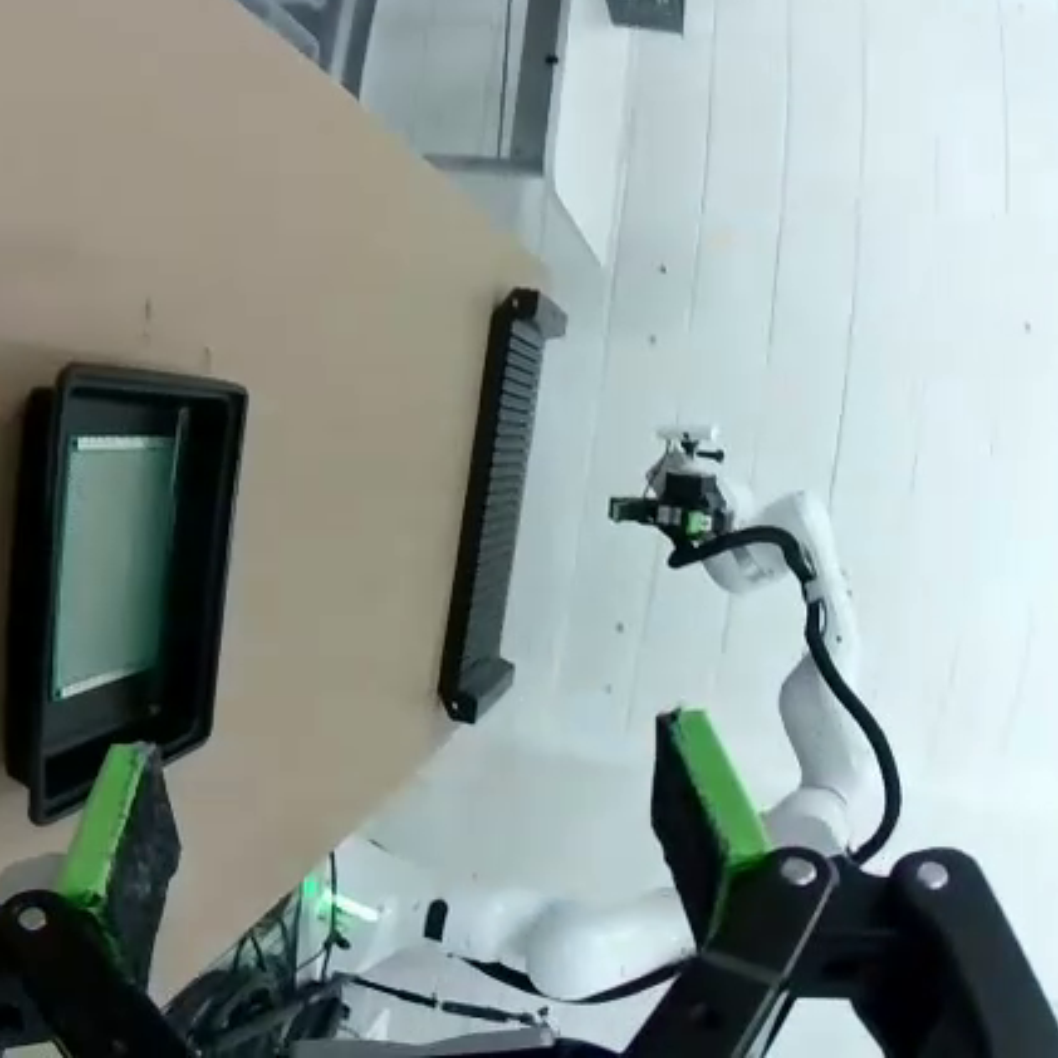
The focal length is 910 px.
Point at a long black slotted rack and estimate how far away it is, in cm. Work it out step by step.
Location: (491, 506)
Edges: (468, 723), (532, 290)
Span in the image = sqrt((532 - 468)^2 + (723 - 290)^2) = 438 px
Physical span: about 47.9 cm
Distance from the camera = focal length * physical span / span in the image = 910 * 47.9 / 438 = 99.5 cm
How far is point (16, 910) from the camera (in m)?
0.092
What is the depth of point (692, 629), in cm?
200.0
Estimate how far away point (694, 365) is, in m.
2.005
